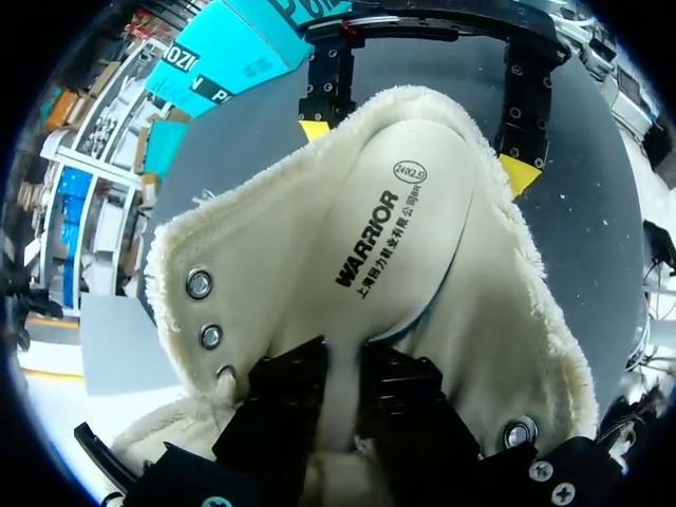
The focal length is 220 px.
Input: Is the separation between the point at (381, 77) and the camera under 0.33 metres? Answer yes or no.
Output: Yes
Input: Not the pixel distance, the real one: how far is the point at (263, 89) from the point at (381, 77)? (in meters) A rough figure will do. Leave out the unit.
Output: 0.18
Input: Camera-to-point at (410, 316) range? (in meters) A rough figure will do. Leave out the unit.
Output: 0.09
Input: need distance the point at (256, 112) to the point at (212, 99)
(in meters) A rough figure will do. Leave out the unit.
Output: 0.15
Input: How far into the scene is the point at (408, 318), counting from the camera? (in meters) A rough figure will do. Leave out the unit.
Output: 0.09
